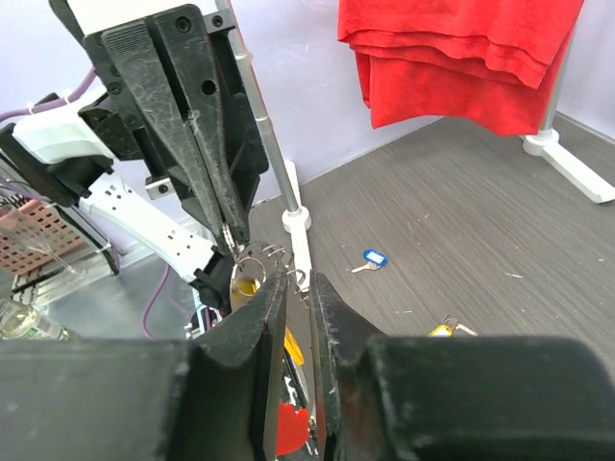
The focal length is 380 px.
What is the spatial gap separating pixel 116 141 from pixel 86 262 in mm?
698

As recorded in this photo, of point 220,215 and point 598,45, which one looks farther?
point 598,45

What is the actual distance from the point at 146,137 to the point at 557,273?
0.60 m

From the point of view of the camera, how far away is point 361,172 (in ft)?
2.77

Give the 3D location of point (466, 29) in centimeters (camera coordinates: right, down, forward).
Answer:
(22.0, -27.6, 50.1)

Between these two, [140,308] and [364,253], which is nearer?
[364,253]

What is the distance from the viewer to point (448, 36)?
1.726ft

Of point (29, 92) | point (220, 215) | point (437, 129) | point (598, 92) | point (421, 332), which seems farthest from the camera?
point (437, 129)

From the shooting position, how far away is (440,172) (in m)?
0.77

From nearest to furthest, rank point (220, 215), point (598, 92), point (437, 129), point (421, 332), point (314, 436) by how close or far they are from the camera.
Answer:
1. point (220, 215)
2. point (314, 436)
3. point (421, 332)
4. point (598, 92)
5. point (437, 129)

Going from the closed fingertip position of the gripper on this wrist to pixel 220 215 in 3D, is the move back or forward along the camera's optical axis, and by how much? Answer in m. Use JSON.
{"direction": "forward", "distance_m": 0.026}

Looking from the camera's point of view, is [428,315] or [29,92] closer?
[428,315]

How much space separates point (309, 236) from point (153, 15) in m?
0.60

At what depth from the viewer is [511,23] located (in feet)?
1.56

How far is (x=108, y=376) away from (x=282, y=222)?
30.69 inches

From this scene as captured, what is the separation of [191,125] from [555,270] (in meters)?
0.60

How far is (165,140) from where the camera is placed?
18.3 cm

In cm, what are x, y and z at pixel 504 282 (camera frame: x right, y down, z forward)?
(31.4, 7.5, 58.3)

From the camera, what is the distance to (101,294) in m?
0.82

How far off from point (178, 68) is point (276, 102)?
0.64m

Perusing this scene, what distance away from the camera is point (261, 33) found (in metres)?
0.69

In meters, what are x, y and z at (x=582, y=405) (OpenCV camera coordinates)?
(0.023, 0.014, 0.031)

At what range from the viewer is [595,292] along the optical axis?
0.54 metres

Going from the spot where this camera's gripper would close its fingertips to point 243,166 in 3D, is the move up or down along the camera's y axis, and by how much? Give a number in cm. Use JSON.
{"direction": "up", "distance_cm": 5.9}

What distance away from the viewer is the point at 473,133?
2.693 ft

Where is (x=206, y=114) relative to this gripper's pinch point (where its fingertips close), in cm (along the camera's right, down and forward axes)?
(-4.5, -7.7, 3.6)

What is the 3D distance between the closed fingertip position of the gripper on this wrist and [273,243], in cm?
63.1
